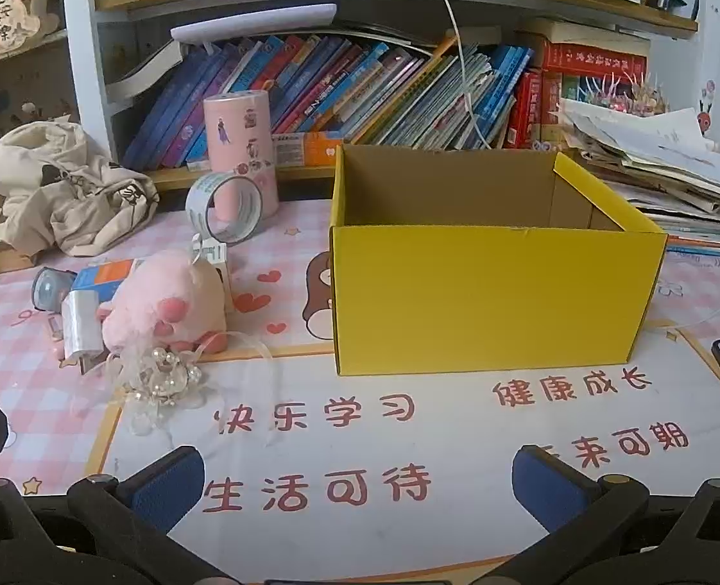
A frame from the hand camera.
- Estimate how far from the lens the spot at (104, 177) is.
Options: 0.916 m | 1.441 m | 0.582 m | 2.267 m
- 0.582 m
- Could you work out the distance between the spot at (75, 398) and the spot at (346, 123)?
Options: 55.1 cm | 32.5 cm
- 55.1 cm
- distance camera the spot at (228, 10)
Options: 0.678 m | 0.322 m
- 0.678 m
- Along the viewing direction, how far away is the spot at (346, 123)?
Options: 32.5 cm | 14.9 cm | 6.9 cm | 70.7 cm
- 70.7 cm
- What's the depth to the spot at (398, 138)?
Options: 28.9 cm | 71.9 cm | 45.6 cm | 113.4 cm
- 71.9 cm
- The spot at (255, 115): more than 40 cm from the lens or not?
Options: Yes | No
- Yes
